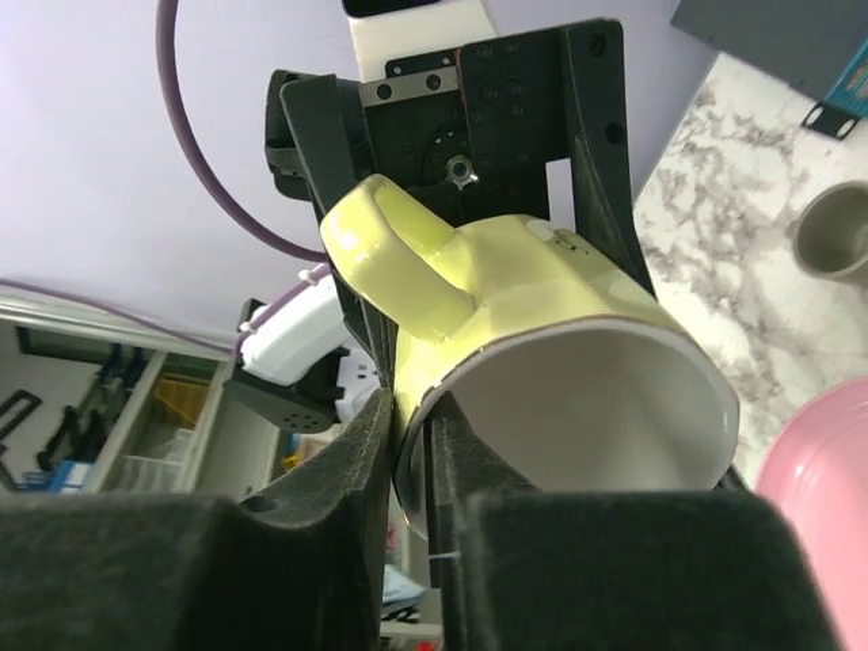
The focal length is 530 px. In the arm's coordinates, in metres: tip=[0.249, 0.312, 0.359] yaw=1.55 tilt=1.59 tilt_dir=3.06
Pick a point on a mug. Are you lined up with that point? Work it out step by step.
Mug: pixel (567, 369)
Where the gripper would land if lowered vertically: (602, 436)
Gap right in the picture ≈ 0.008 m, after correcting for the viewing angle (in raw pixels, the point is left of the landing spot)
Gap up in the picture ≈ 0.016 m
Picture right, in the arm's axes = (cos(yaw), sin(yaw)) = (cos(1.55), sin(1.55)) = (0.021, 1.000)
Picture up, in the arm's axes = (-sin(yaw), cos(yaw)) = (-1.000, 0.021)
Move = gap right * picture right + gap up * picture up = 0.008 * (0.021, 1.000) + 0.016 * (-1.000, 0.021) = (-0.016, 0.008) m
New position = tip + move = (0.249, 0.312) + (-0.016, 0.008) = (0.233, 0.320) m
Length of the move = sqrt((-0.016)^2 + 0.008^2) = 0.018 m
Lined up (within 0.02 m)? 0.018 < 0.02, so yes
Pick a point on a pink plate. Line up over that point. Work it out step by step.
Pink plate: pixel (815, 467)
Where the gripper would land if lowered vertically: (602, 436)
Gap right in the picture ≈ -0.093 m, after correcting for the viewing angle (in raw pixels, the point is right of the landing spot)
Gap up in the picture ≈ 0.080 m, after correcting for the viewing angle (in raw pixels, the point is below the landing spot)
Picture right, in the arm's axes = (cos(yaw), sin(yaw)) = (cos(1.55), sin(1.55)) = (0.021, 1.000)
Picture up, in the arm's axes = (-sin(yaw), cos(yaw)) = (-1.000, 0.021)
Move = gap right * picture right + gap up * picture up = -0.093 * (0.021, 1.000) + 0.080 * (-1.000, 0.021) = (-0.082, -0.091) m
New position = tip + move = (0.249, 0.312) + (-0.082, -0.091) = (0.167, 0.221) m
Length of the move = sqrt((-0.082)^2 + (-0.091)^2) = 0.122 m
Lined up to begin with (within 0.02 m)? 0.122 >= 0.02, so no
